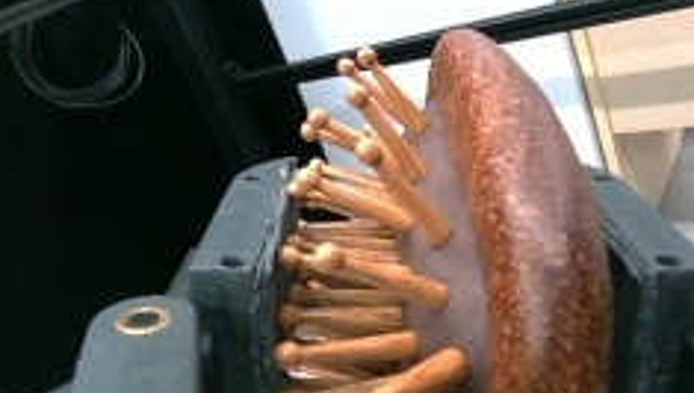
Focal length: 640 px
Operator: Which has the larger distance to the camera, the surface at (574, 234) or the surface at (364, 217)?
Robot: the surface at (364, 217)
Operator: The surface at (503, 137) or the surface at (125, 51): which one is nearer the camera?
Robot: the surface at (503, 137)
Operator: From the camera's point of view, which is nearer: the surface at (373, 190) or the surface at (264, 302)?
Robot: the surface at (264, 302)
